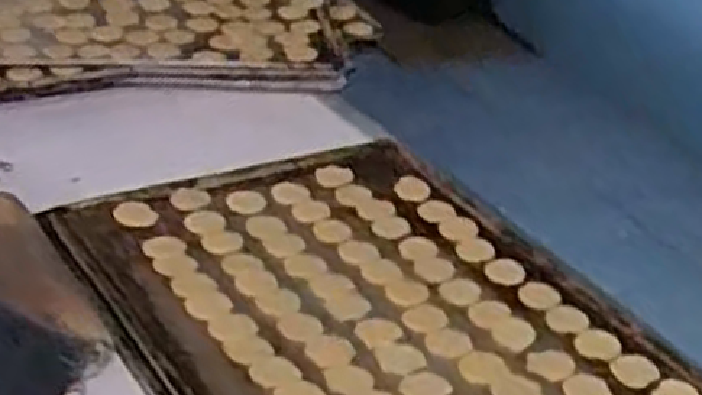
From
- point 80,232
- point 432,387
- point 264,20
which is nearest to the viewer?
point 432,387

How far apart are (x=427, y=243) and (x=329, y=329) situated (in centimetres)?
13.8

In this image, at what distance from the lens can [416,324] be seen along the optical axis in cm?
78.6

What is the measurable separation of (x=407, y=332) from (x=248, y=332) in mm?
112

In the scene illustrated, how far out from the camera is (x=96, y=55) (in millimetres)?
1079

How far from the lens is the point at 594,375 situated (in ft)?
2.49

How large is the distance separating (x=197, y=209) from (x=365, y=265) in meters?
0.15

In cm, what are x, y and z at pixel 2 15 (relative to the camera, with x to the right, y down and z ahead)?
(-35.6, -18.5, 113.8)

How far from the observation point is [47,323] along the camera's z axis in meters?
0.72

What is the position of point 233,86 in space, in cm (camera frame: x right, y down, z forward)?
(-11.5, -10.8, 109.0)

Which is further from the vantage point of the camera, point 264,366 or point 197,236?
point 197,236

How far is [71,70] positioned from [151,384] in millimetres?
443

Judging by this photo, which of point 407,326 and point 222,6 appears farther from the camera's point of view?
point 222,6

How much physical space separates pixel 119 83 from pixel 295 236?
29.9 centimetres

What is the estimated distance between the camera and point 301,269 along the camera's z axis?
836mm

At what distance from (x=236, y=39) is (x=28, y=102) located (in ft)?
0.74

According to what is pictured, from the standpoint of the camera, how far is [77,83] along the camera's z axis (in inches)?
41.55

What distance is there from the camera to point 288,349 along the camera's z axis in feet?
2.47

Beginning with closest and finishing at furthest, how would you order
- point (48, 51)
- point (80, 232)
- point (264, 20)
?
point (80, 232), point (48, 51), point (264, 20)

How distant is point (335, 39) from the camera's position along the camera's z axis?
120.4cm

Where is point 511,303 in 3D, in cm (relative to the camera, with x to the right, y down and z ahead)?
(11.9, 7.9, 82.9)

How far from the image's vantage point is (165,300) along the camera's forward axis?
0.78m

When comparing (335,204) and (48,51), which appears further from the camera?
(48,51)
